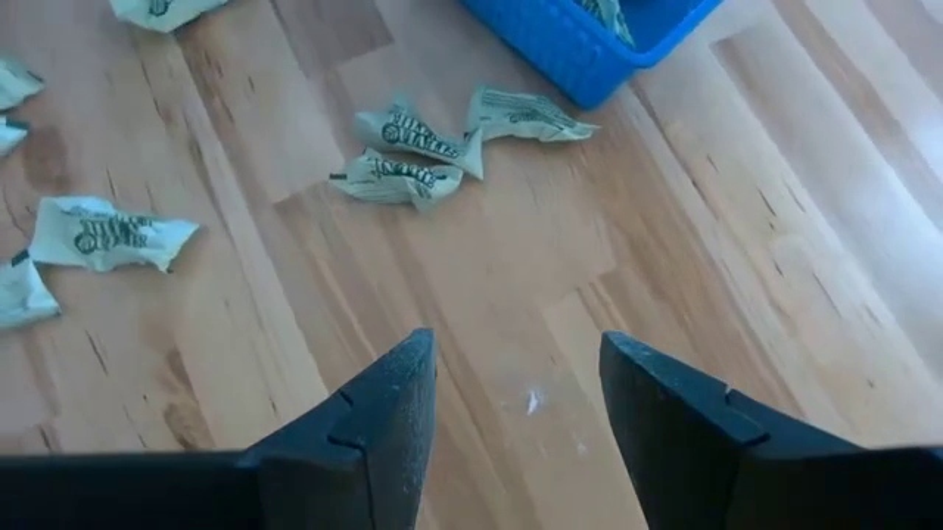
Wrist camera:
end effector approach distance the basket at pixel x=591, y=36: 4.0 in
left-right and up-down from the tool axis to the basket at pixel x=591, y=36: right 1.2 in, then up 2.9 in
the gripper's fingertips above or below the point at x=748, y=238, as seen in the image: below
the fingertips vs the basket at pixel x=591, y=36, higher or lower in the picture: lower
